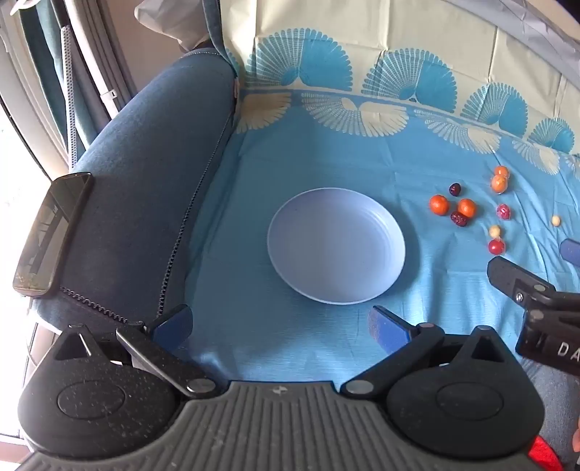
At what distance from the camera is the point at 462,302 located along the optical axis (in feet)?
1.025

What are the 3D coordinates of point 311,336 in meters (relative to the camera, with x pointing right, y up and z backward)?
(0.034, -0.113, -0.307)

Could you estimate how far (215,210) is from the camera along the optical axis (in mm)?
411

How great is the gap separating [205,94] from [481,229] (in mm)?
560

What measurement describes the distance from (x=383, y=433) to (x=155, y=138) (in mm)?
397

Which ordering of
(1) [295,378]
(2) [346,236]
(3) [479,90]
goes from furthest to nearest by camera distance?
(3) [479,90] > (2) [346,236] > (1) [295,378]

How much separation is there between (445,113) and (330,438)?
76.3 centimetres

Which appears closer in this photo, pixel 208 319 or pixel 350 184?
pixel 208 319

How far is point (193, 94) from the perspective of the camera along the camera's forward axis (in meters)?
0.417

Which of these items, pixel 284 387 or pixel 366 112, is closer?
pixel 284 387

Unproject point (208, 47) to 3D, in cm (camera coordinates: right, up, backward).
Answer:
(-18.8, 49.3, -53.4)

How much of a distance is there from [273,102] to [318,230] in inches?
14.71

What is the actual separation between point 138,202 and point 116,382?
0.899 feet

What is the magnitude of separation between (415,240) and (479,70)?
1.760 feet

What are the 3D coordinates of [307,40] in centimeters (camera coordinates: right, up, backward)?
(5.7, 45.4, -48.0)

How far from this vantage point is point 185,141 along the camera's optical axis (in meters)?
0.380

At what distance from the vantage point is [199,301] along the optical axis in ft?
1.057

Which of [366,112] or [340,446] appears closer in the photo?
[340,446]

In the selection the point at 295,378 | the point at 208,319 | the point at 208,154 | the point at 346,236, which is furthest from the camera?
the point at 208,154

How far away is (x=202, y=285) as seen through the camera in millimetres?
336

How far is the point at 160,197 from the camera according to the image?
316 millimetres

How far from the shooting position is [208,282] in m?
0.339

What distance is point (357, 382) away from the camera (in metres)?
0.062
